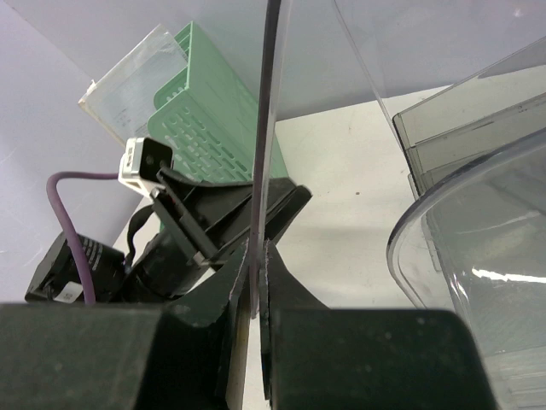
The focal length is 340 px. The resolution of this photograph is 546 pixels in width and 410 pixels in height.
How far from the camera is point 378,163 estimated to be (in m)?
0.539

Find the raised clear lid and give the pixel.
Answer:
(266,128)

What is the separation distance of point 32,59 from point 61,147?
219mm

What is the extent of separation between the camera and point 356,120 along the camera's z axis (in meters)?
0.634

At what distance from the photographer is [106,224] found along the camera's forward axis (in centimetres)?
95.2

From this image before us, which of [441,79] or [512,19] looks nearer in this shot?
[512,19]

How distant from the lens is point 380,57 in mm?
579

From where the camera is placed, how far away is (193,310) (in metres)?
0.072

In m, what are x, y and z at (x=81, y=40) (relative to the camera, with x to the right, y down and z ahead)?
(-0.482, -0.426, 0.830)

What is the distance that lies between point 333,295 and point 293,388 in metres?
0.438

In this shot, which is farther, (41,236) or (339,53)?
(41,236)

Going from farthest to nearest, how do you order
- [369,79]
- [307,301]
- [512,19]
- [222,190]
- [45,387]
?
1. [369,79]
2. [512,19]
3. [222,190]
4. [307,301]
5. [45,387]

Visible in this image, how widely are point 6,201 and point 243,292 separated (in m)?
0.933

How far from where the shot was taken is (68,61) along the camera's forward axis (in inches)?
34.65

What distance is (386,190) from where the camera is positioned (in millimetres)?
498

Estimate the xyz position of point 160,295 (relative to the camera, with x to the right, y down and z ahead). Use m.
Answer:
(-0.098, 0.074, 0.290)

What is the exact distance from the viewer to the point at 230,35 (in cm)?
65.7

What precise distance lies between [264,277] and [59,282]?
0.741 ft
